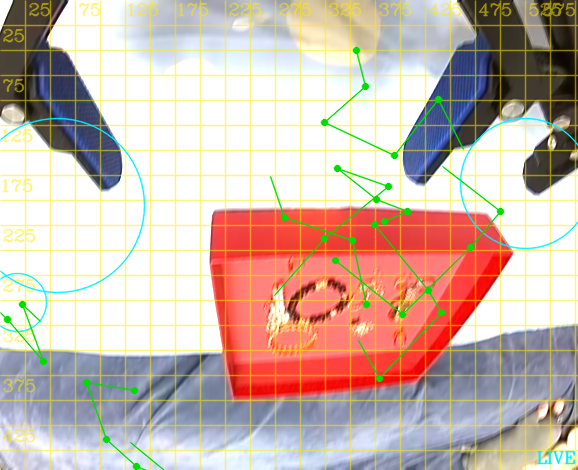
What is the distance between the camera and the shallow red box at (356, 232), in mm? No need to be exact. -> The camera is 238 millimeters from the shallow red box at (356, 232).
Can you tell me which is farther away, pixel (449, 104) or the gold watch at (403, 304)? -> That's the gold watch at (403, 304).
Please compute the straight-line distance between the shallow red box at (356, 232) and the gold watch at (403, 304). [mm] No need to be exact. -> Looks like 144 millimeters.
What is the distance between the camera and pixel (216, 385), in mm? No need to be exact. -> I'd estimate 726 millimeters.
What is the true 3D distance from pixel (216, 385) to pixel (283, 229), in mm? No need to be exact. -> Around 621 millimeters, point to point.
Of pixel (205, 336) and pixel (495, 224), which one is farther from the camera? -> Pixel (205, 336) is further away.
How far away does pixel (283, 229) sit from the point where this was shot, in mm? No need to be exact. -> It's roughly 235 millimeters from the lens.
